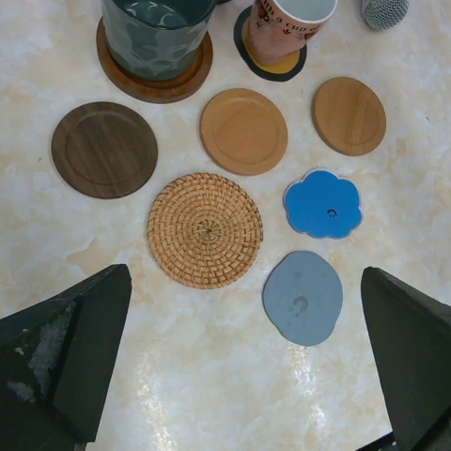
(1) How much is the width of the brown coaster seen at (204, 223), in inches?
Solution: approx. 4.2 inches
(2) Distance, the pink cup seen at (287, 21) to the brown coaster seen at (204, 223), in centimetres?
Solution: approx. 18.9 centimetres
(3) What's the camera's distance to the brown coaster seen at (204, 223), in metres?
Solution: approx. 0.374 metres
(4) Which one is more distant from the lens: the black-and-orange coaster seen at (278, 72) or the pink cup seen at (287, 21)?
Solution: the black-and-orange coaster
